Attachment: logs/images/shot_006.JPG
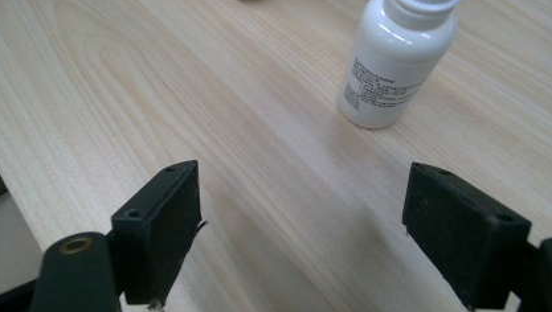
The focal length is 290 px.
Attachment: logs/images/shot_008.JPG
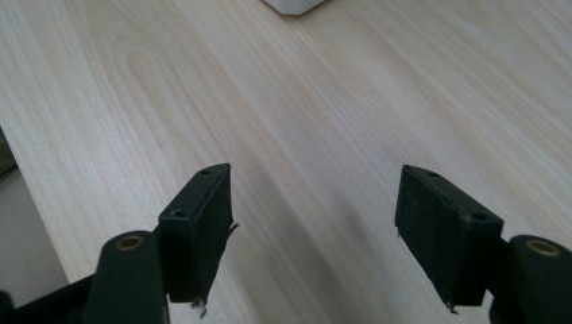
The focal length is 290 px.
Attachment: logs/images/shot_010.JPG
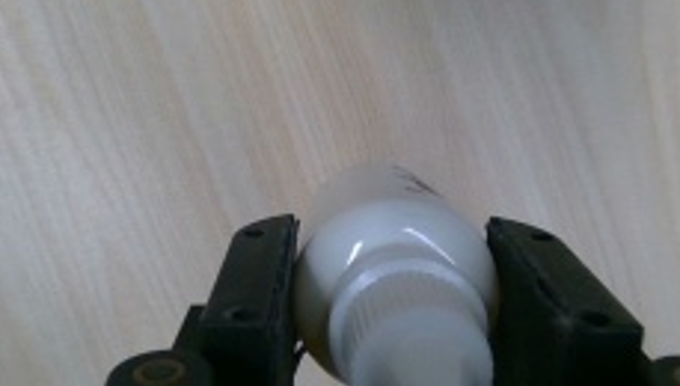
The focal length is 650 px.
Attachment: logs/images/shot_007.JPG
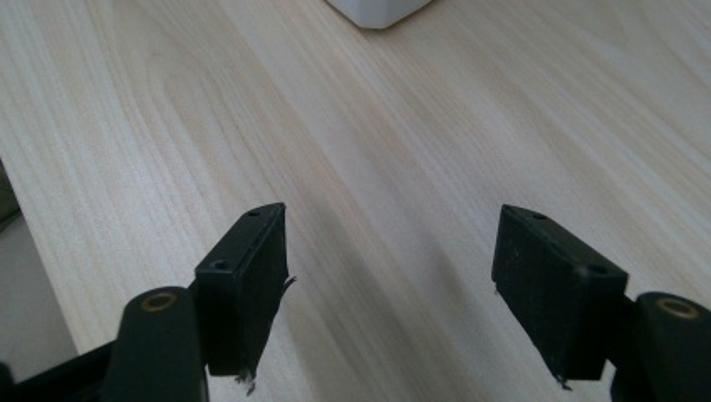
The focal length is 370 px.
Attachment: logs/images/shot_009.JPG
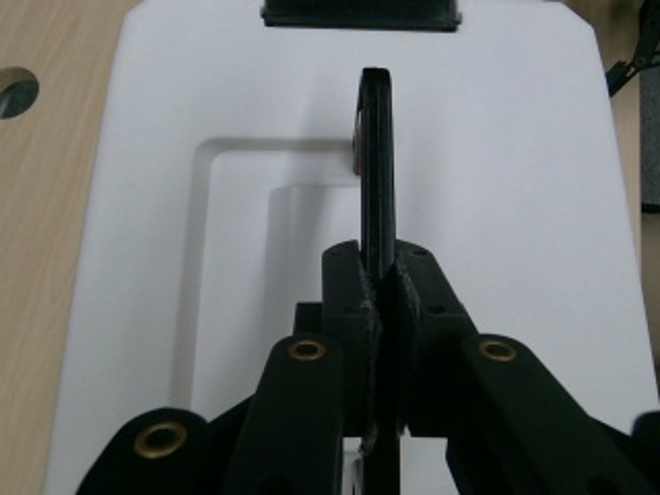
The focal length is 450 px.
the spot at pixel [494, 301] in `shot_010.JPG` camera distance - 10cm.
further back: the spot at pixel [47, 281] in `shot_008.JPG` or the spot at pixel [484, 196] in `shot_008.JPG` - The spot at pixel [47, 281] in `shot_008.JPG`.
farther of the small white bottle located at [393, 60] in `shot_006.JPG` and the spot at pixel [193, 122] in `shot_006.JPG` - The spot at pixel [193, 122] in `shot_006.JPG`.
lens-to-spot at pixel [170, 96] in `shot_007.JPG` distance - 15cm.
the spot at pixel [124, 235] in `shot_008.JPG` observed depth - 7cm.
